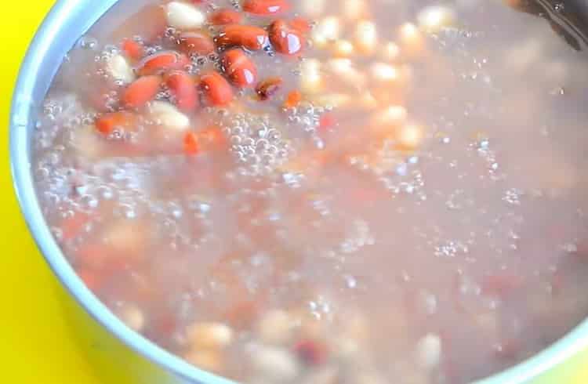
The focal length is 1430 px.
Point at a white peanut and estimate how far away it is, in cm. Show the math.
Location: (168, 116)
Edge pixels: (148, 106), (189, 127)
Size in the image = √((189 − 148)² + (127 − 106)²) = 46 px
True size ≈ 1.4 cm
Depth = focal length × true size ÷ size in the image = 1430 × 1.4 ÷ 46 = 43.5 cm
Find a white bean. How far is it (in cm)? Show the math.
Location: (274, 364)
Edge pixels: (250, 351), (298, 374)
Size in the image = √((298 − 250)² + (374 − 351)²) = 53 px
True size ≈ 1.4 cm
Depth = focal length × true size ÷ size in the image = 1430 × 1.4 ÷ 53 = 37.8 cm
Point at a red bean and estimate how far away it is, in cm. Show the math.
Location: (162, 63)
Edge pixels: (137, 69), (187, 57)
Size in the image = √((187 − 137)² + (69 − 57)²) = 51 px
True size ≈ 1.6 cm
Depth = focal length × true size ÷ size in the image = 1430 × 1.6 ÷ 51 = 44.9 cm
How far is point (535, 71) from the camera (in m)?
0.456
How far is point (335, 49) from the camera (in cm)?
45.5
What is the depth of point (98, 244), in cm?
40.6
